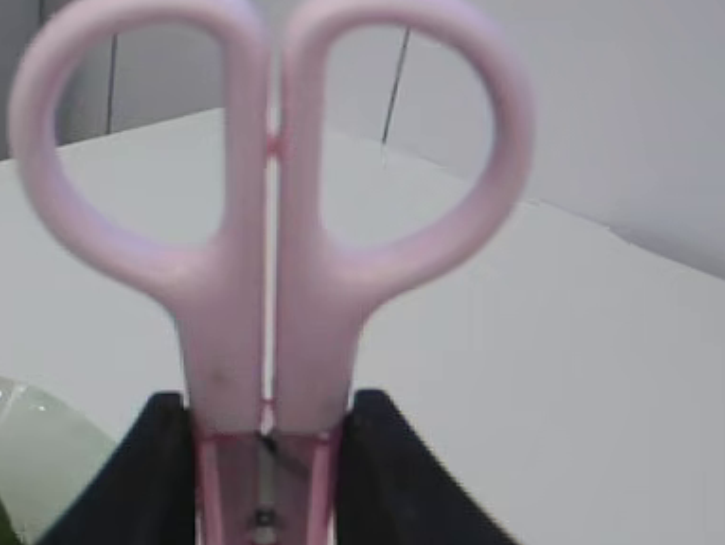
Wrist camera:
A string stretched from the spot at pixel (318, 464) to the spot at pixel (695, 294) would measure 70.8 centimetres.
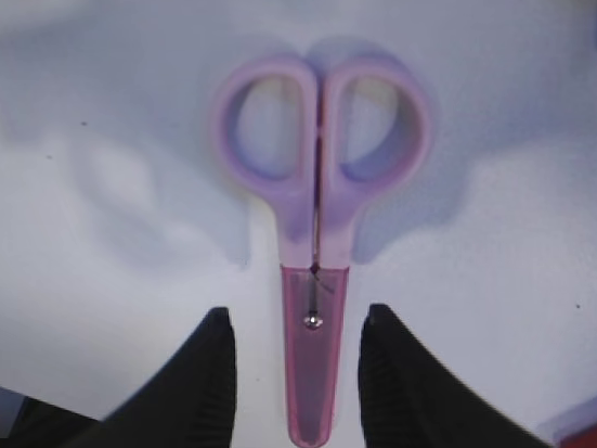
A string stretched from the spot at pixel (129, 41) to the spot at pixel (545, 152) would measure 10.5 centimetres.
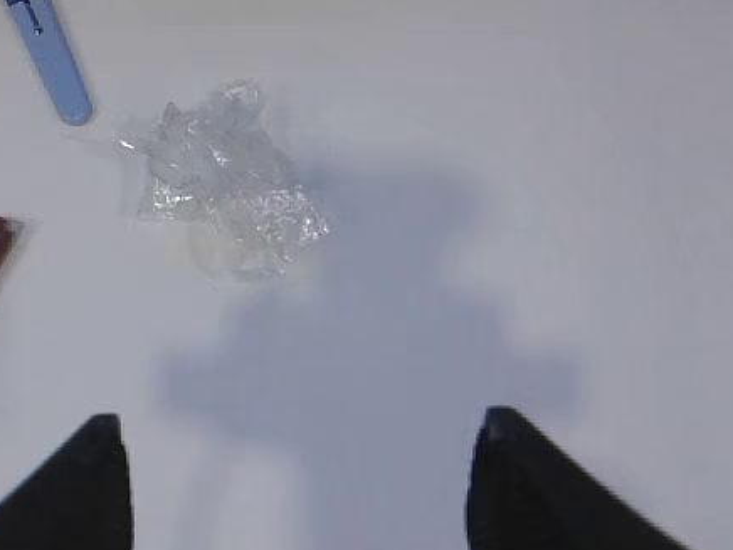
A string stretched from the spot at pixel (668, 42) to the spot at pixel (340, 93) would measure 15.2 centimetres.
